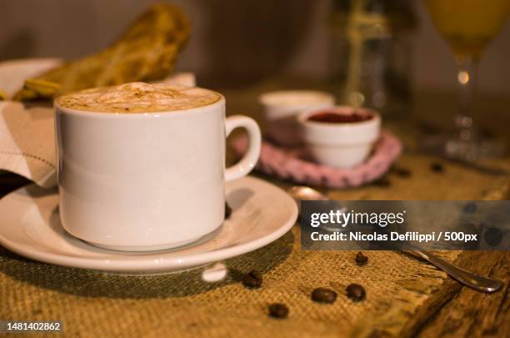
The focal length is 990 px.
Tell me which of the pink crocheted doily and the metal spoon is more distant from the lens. the pink crocheted doily
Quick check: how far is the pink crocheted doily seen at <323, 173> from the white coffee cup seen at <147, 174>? approximately 207 mm
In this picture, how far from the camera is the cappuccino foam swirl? approximately 529 mm
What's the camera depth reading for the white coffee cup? approximately 516 mm
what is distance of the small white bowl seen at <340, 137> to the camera approximately 698 mm
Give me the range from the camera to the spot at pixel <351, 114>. approximately 728 mm
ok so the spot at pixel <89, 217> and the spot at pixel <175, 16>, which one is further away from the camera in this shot the spot at pixel <175, 16>
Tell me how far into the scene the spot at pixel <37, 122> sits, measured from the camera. approximately 623 mm
